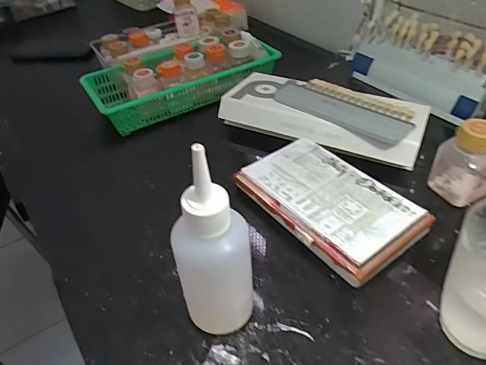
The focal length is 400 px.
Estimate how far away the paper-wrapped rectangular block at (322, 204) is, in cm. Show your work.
Edges: (275, 151), (396, 258)
Physical size ~ 14.5 cm
Apparent size = sqrt((396 - 275)**2 + (258 - 151)**2) = 162 px
Depth = focal length * physical size / apparent size = 400 * 14.5 / 162 = 35.8 cm
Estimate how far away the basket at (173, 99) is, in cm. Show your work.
Edges: (96, 109), (276, 49)
Physical size ~ 30.5 cm
Apparent size = sqrt((276 - 96)**2 + (109 - 49)**2) = 190 px
Depth = focal length * physical size / apparent size = 400 * 30.5 / 190 = 64.2 cm
